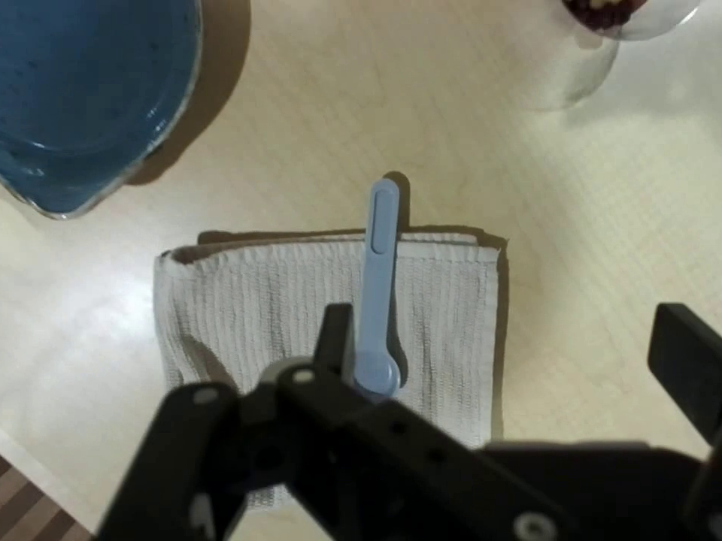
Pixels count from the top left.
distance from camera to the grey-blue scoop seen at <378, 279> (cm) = 34.9
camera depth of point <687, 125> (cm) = 33.9
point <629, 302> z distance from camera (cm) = 36.6
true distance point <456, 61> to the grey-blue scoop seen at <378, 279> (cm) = 14.3
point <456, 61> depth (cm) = 33.7
